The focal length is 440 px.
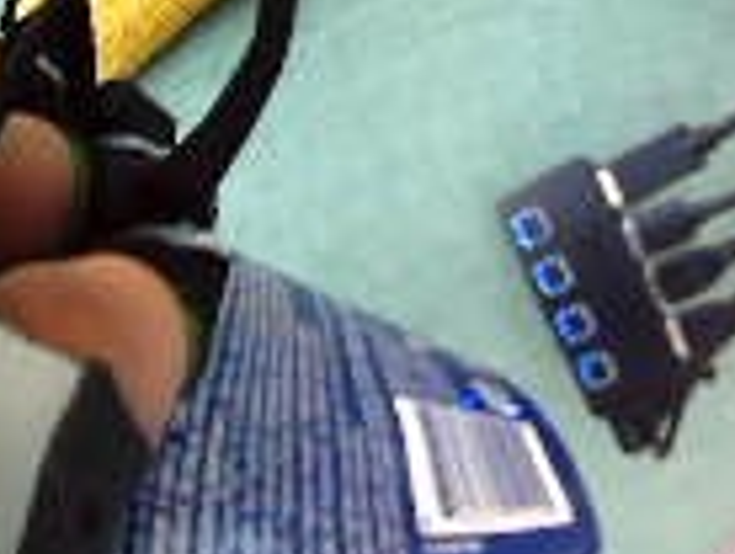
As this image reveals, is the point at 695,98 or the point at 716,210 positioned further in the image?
the point at 695,98

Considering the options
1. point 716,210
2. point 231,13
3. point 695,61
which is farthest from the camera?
point 231,13

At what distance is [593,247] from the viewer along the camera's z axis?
4.86 inches

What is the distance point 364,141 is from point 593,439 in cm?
15.9

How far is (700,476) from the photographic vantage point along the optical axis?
15.9cm

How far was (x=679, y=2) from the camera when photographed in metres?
0.125

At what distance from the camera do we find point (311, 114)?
0.544 feet

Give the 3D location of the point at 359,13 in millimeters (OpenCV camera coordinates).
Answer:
(-12, -102, 156)

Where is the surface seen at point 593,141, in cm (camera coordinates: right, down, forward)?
(8.1, -5.3, 14.4)

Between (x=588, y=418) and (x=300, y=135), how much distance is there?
6.60 inches

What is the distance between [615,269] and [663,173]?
0.114 ft

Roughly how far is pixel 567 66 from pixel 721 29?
76mm

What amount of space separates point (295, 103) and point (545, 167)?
10.0 cm

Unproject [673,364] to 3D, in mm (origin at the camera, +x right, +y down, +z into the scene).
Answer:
(95, 29, 112)

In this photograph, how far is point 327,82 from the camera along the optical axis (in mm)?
163

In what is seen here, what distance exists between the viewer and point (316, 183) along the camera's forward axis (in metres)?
0.170

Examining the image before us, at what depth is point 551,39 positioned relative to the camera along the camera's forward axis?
0.142 meters

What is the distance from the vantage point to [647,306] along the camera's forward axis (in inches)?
4.54

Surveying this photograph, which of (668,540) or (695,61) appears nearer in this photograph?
(695,61)

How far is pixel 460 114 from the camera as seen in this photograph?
154 millimetres

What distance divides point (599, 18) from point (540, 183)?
3.09 inches

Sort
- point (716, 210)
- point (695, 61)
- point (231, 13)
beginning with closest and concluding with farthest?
1. point (716, 210)
2. point (695, 61)
3. point (231, 13)

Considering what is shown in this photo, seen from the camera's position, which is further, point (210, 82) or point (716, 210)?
point (210, 82)
